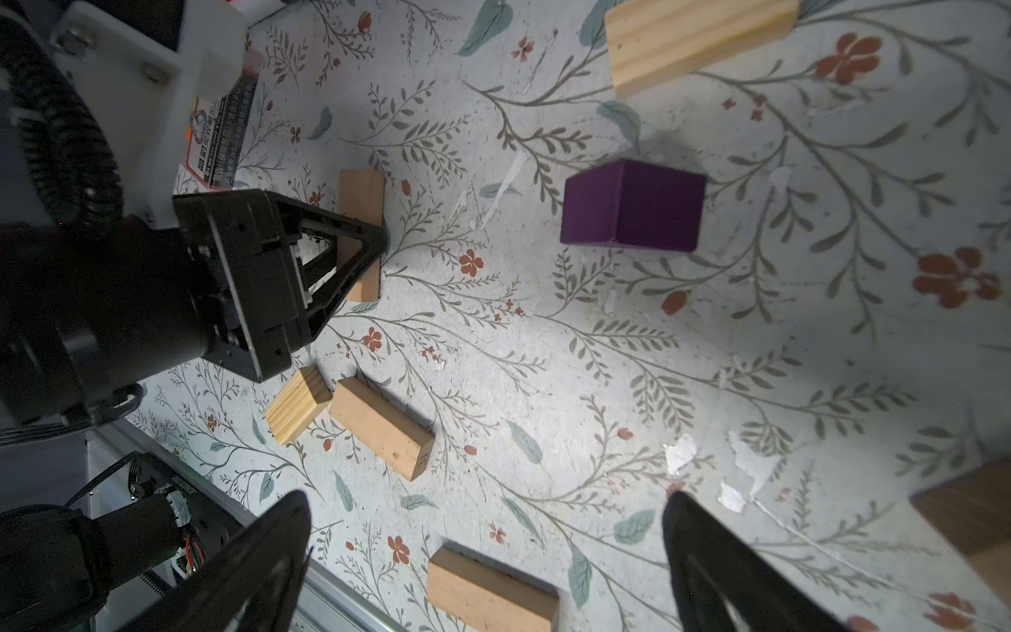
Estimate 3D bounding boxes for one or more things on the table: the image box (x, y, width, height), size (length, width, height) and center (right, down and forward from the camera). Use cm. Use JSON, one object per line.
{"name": "purple cube", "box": [561, 159, 145, 93], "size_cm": [5.4, 3.0, 3.0], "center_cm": [4.9, -4.1, 14.6]}

